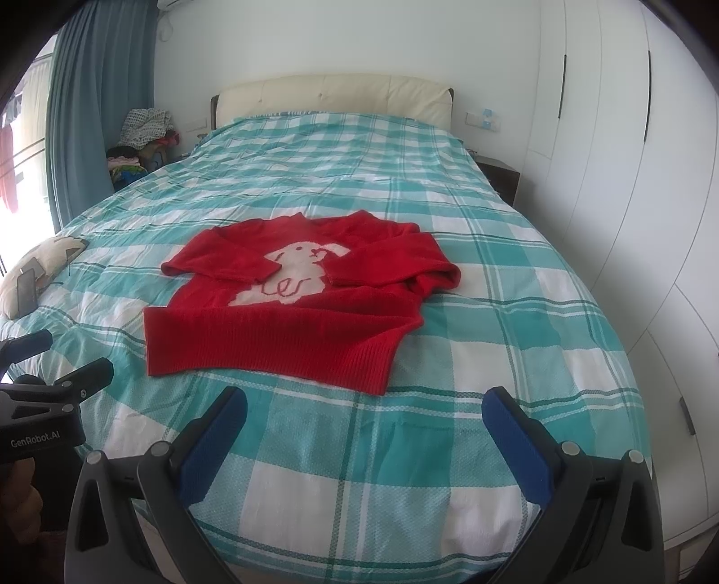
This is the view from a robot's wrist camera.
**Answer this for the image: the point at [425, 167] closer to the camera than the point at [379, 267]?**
No.

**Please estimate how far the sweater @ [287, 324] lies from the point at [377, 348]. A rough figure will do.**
98 mm.

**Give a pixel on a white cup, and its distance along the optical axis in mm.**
Not in frame.

